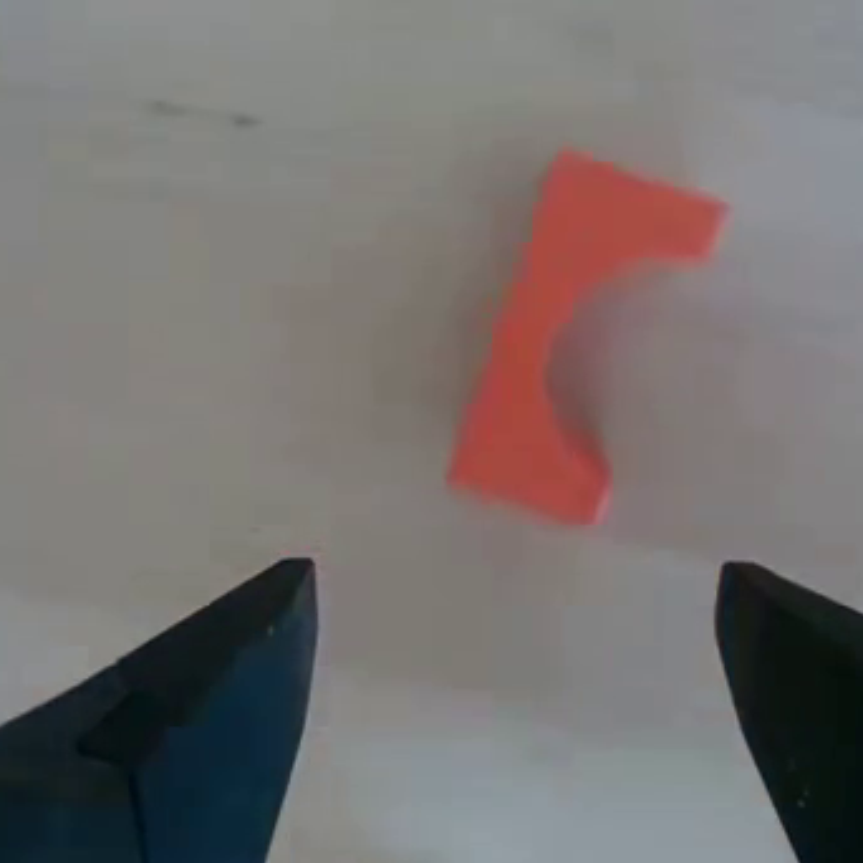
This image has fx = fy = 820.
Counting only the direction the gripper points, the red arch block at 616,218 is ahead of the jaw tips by 1.7 in.
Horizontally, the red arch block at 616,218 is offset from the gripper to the right.
